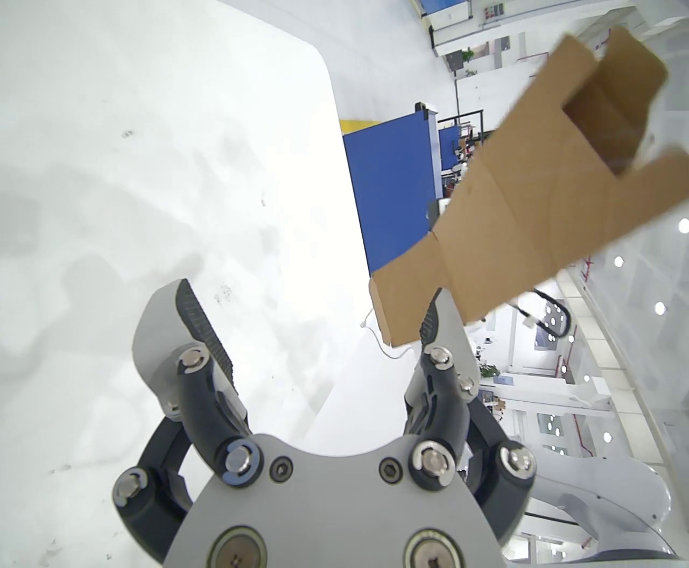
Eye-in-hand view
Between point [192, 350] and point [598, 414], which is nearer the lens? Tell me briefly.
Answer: Of point [192, 350] and point [598, 414], the one nearer the lens is point [192, 350].
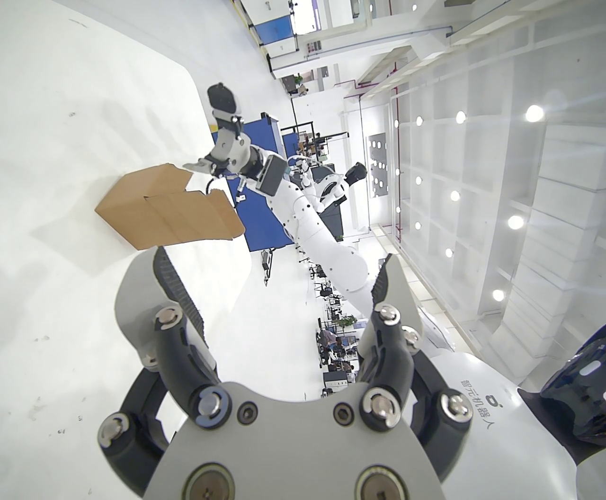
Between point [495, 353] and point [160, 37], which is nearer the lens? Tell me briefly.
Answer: Of point [495, 353] and point [160, 37], the one nearer the lens is point [160, 37].
